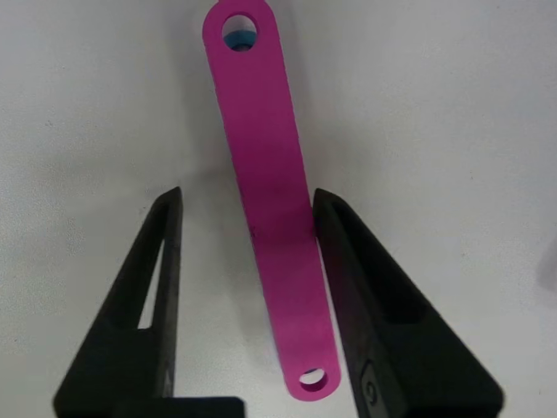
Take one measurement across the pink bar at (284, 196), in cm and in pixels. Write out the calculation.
Physical size ≈ 1.9 cm
Edges: (243, 206), (308, 191)
Size in pixels = √((308 − 243)² + (206 − 191)²) = 67 px
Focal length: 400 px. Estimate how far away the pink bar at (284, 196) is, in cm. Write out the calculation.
Depth = focal length × physical size / size in pixels = 400 × 1.9 / 67 = 11.3 cm
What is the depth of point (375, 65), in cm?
12.0
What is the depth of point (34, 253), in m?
0.13
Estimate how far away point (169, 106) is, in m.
0.12
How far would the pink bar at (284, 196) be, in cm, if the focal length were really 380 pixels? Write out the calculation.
Depth = focal length × physical size / size in pixels = 380 × 1.9 / 67 = 10.8 cm
